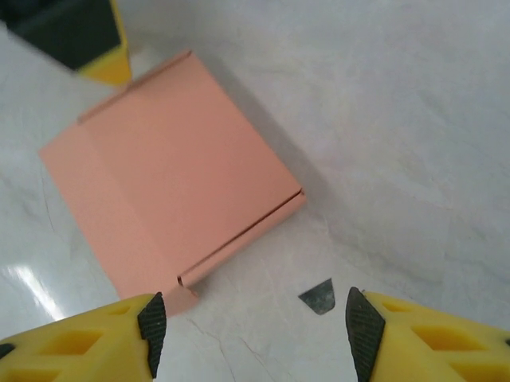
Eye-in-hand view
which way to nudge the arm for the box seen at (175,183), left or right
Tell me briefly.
Left, judging by the image.
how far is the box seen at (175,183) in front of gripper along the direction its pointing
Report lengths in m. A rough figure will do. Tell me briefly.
Estimated 0.13 metres.
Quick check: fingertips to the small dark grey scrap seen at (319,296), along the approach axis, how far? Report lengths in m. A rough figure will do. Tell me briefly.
Close to 0.11 metres.
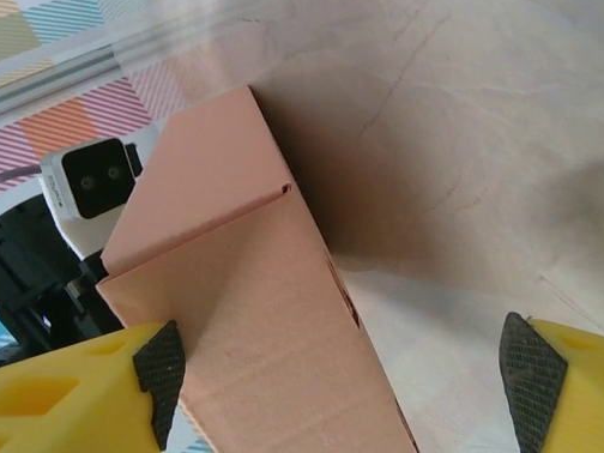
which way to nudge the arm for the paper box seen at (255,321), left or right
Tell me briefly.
Left, judging by the image.
